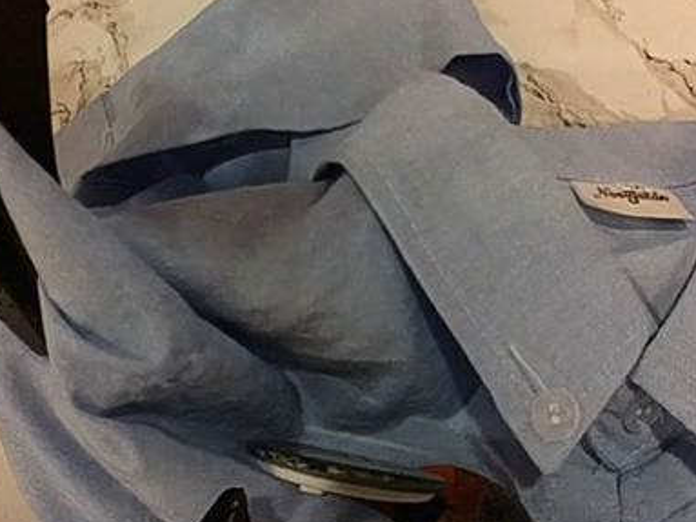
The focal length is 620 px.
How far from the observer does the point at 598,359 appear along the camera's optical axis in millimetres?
125

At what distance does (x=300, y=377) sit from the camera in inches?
5.30

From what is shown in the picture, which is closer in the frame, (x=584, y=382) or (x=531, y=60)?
(x=584, y=382)

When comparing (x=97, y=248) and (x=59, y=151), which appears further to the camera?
(x=59, y=151)

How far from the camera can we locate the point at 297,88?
0.713 ft

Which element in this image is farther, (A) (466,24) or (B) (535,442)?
(A) (466,24)

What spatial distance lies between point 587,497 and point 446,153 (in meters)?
0.087

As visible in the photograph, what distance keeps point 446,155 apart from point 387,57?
0.275ft

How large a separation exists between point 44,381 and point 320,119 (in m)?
0.127

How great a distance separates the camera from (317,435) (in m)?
0.143

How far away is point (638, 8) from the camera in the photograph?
0.218 m

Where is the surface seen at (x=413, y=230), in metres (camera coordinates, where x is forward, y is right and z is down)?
(0.130, 0.014, -0.006)

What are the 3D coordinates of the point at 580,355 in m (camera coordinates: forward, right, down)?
(0.125, 0.049, 0.021)

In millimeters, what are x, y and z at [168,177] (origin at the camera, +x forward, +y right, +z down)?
(213, -64, -29)

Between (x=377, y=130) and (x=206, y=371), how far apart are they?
68mm

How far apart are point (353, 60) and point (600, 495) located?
0.162m

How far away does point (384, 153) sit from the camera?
137 mm

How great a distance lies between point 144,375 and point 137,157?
0.417ft

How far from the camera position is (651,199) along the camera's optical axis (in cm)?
15.2

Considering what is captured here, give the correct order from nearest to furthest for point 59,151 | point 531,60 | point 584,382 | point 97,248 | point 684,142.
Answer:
point 97,248
point 584,382
point 684,142
point 531,60
point 59,151

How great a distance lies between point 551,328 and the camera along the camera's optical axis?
127 mm

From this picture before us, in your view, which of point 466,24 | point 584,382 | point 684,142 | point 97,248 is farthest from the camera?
point 466,24

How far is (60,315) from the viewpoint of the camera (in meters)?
0.101
